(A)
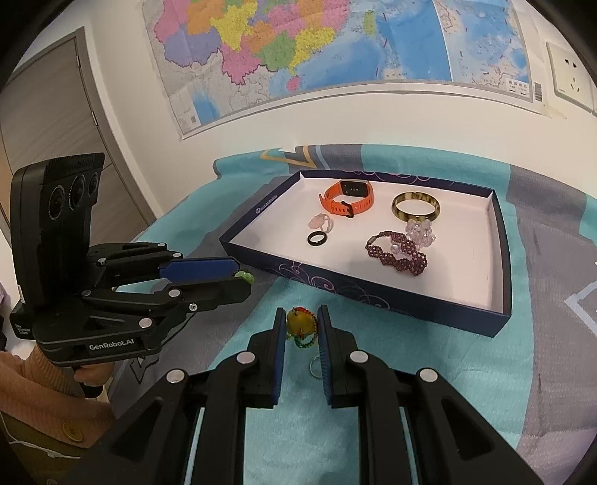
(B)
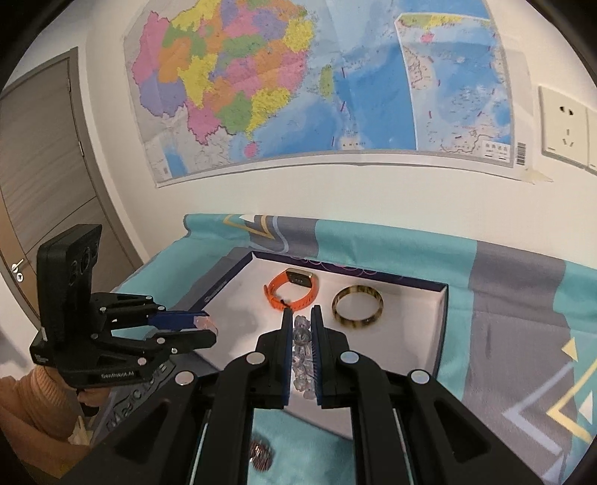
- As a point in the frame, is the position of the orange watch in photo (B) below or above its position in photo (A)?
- Below.
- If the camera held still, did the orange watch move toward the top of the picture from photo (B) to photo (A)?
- Yes.
